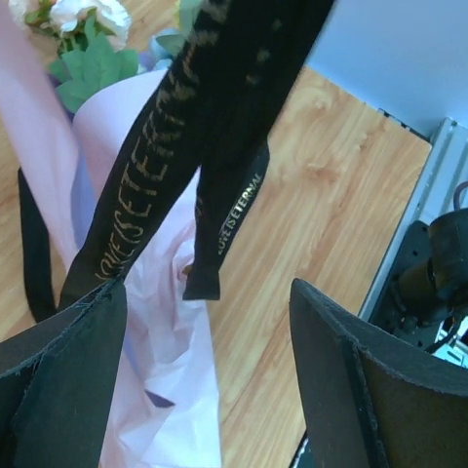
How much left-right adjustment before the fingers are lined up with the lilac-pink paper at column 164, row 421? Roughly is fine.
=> Left by 35 mm.
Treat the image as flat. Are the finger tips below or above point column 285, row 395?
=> Above.
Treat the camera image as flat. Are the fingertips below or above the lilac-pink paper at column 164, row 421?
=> Above.
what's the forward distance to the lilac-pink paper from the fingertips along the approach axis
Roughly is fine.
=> About 16 mm.
